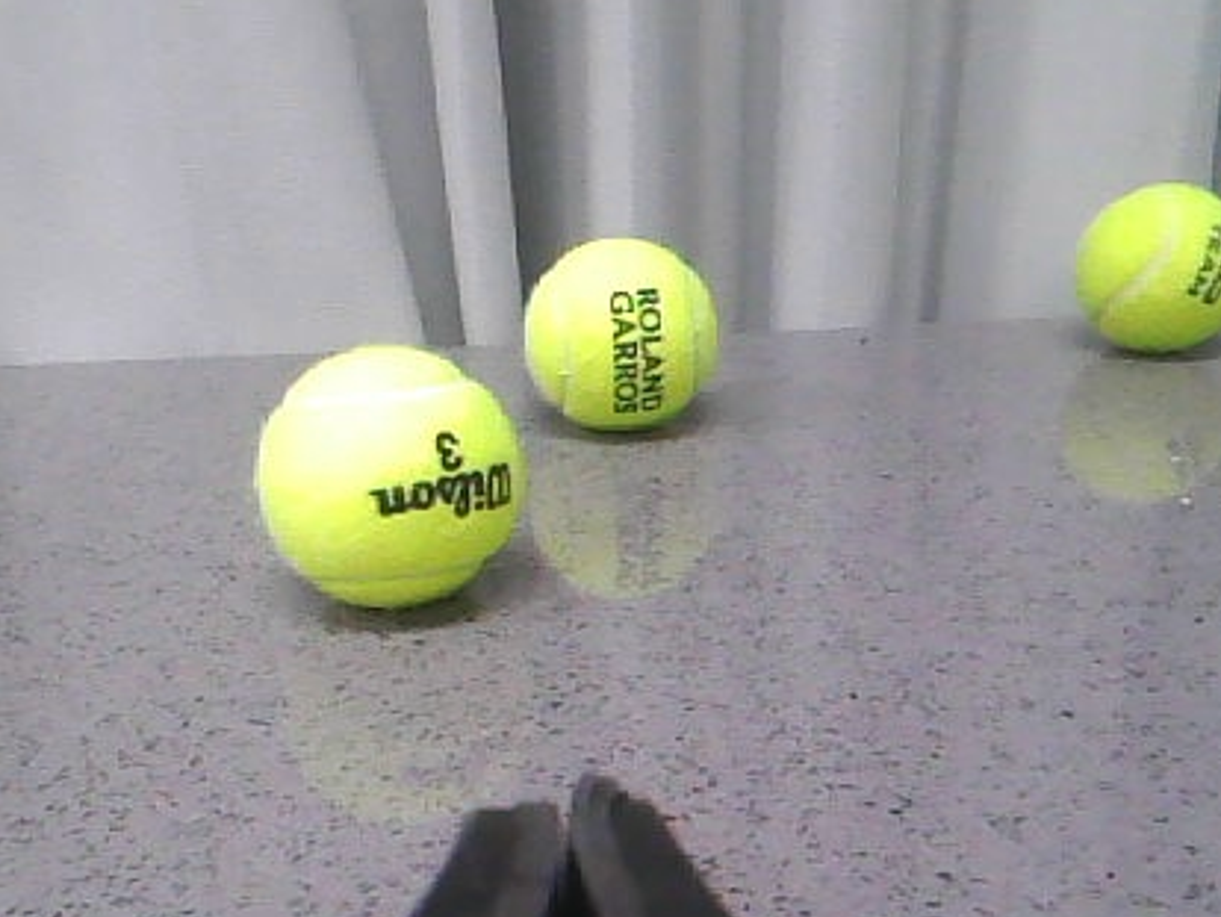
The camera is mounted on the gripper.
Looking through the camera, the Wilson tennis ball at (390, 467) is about 0.346 m away.
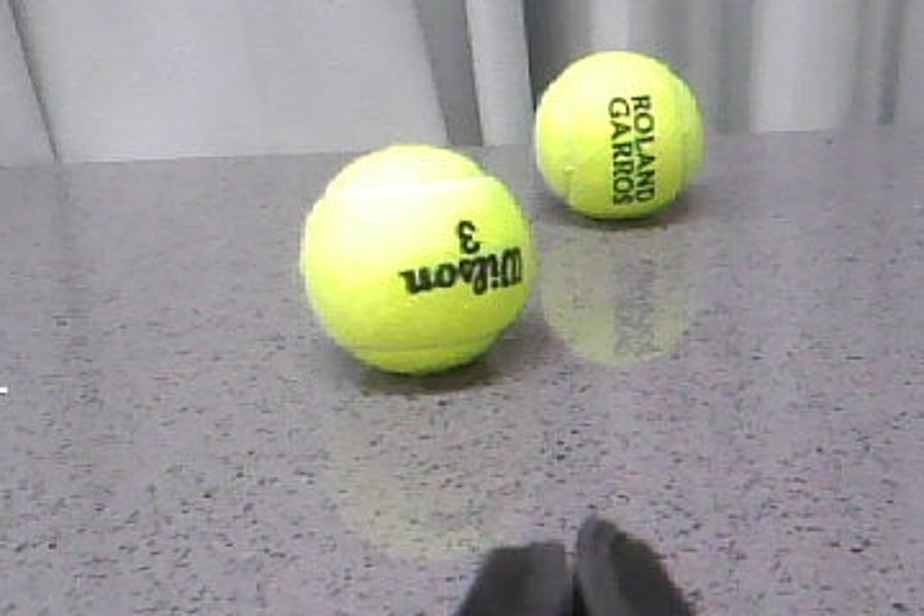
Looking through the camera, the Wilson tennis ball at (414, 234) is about 0.346 m away.
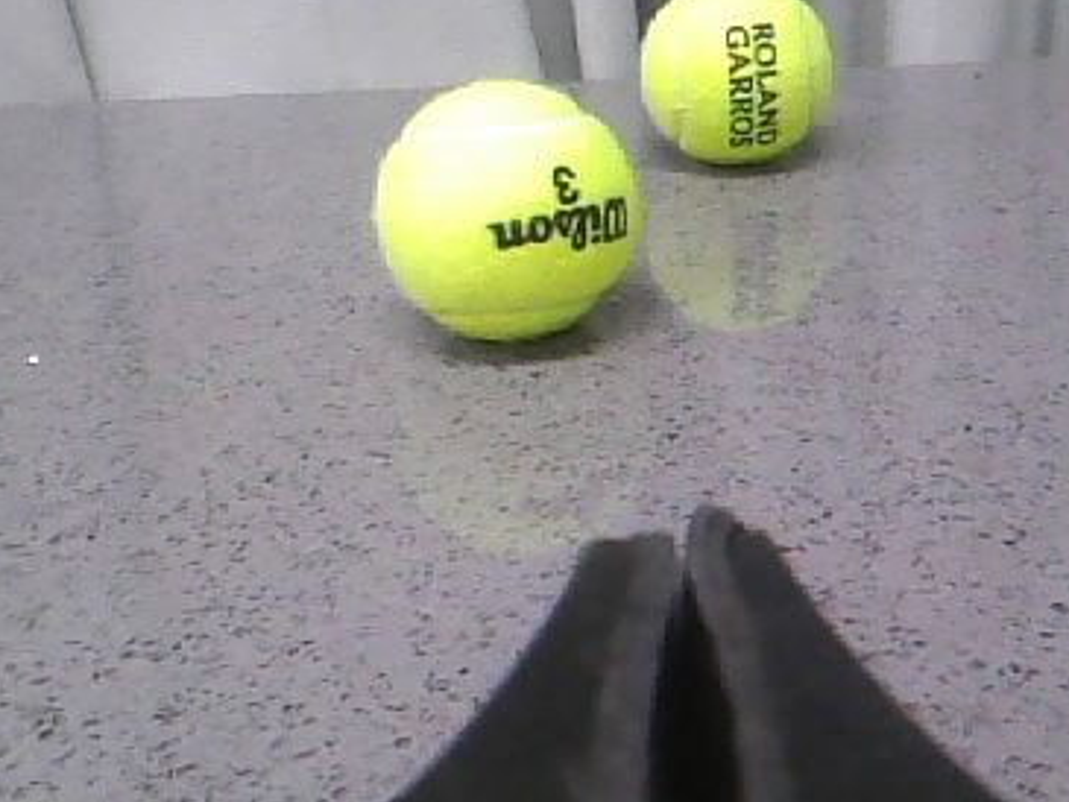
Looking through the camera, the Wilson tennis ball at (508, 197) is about 0.346 m away.
